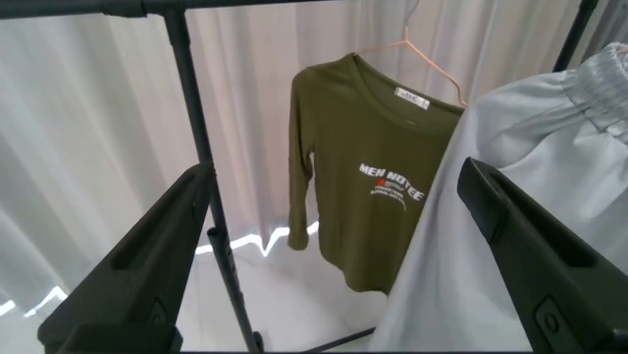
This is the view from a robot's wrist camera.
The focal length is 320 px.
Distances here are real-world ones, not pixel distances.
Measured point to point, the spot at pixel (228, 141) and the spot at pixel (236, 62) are 1 foot apart.
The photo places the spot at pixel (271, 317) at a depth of 4 feet.
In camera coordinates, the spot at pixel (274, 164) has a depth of 5 feet.
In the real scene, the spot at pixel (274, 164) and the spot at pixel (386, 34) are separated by 2 feet, point to point.
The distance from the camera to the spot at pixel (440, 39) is 4 feet.
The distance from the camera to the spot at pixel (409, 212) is 2 feet.
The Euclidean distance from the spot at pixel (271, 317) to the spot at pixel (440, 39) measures 4 feet.
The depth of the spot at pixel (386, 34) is 4 feet.
